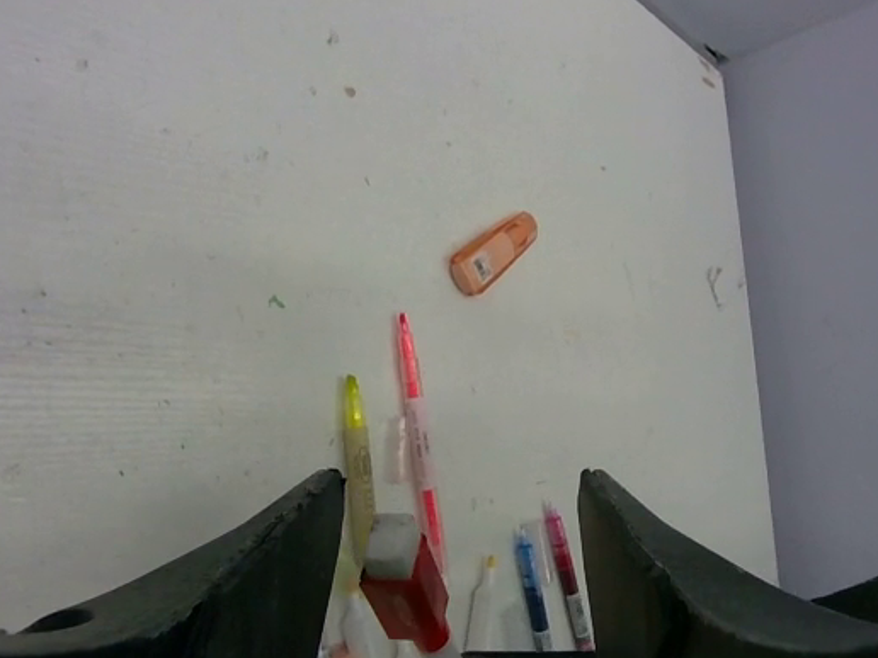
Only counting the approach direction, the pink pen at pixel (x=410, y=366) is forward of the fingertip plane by 153 millimeters.
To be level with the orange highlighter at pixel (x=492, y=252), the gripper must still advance 236 millimeters.
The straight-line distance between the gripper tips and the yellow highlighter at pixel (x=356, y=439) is 178 millimeters.
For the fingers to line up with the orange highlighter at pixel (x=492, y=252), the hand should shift 2 millimeters right.
